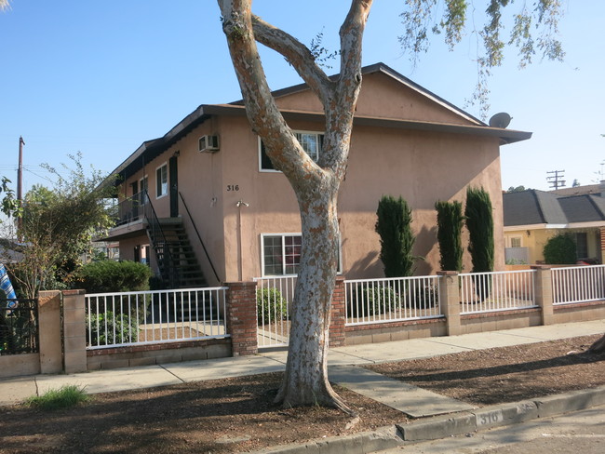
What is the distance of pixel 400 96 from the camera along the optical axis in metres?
16.2

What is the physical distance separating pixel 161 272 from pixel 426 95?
9287 mm

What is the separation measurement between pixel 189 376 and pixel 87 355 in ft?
5.72

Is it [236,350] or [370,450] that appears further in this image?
[236,350]

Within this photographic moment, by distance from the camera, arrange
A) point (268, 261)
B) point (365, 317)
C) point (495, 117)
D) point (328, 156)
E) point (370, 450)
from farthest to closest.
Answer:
point (495, 117) > point (268, 261) > point (365, 317) > point (328, 156) > point (370, 450)

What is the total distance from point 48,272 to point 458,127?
466 inches

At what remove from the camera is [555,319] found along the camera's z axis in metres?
12.9

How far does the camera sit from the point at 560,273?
1337 centimetres

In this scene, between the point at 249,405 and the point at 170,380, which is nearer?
the point at 249,405

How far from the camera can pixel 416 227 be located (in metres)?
16.2

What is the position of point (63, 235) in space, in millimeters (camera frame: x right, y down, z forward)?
(-5066, 188, 11609)

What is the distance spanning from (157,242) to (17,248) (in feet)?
17.8

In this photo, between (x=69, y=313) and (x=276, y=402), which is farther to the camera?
(x=69, y=313)

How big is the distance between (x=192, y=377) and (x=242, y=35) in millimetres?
4803

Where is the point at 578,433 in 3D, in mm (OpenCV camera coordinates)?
(2950, 2213, 5848)

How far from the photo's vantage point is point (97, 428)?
568 cm

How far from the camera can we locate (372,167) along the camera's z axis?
15672 millimetres

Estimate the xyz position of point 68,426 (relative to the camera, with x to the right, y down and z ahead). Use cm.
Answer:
(-246, 210, 575)

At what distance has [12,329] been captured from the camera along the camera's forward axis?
8258mm

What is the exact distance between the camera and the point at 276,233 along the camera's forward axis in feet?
46.8

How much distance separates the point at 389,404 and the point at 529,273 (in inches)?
302

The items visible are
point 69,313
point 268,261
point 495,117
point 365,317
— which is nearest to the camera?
point 69,313

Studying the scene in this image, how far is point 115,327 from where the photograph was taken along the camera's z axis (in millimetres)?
9219
